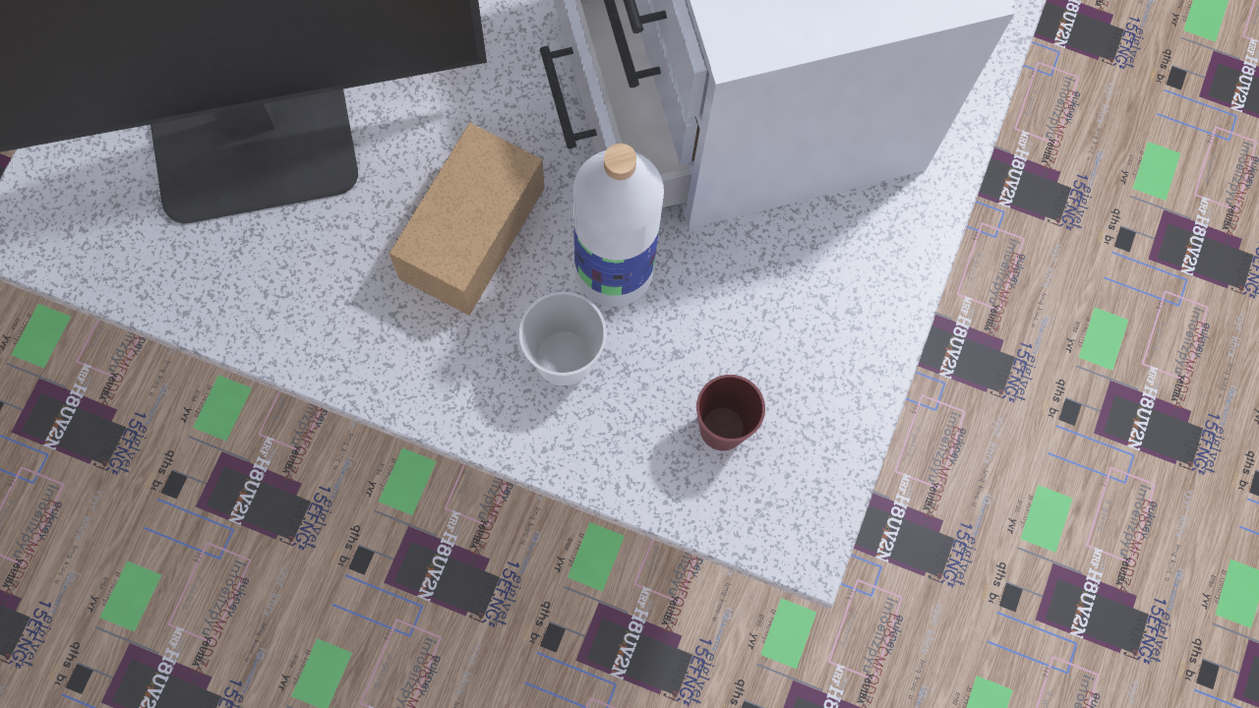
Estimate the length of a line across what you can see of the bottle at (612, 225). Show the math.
Actual size ≈ 8.4 cm
Edges: (573, 225), (659, 225)
Size in the image = 659 - 573 = 86 px
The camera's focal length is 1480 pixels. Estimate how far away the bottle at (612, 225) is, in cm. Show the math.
Distance from the camera = focal length × actual size / size in the image = 1480 × 8.4 / 86 = 144.6 cm
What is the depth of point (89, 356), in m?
2.485
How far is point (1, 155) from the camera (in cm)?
257.8
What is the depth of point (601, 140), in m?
1.596
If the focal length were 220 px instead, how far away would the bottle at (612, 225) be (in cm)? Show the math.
Distance from the camera = focal length × actual size / size in the image = 220 × 8.4 / 86 = 21.5 cm
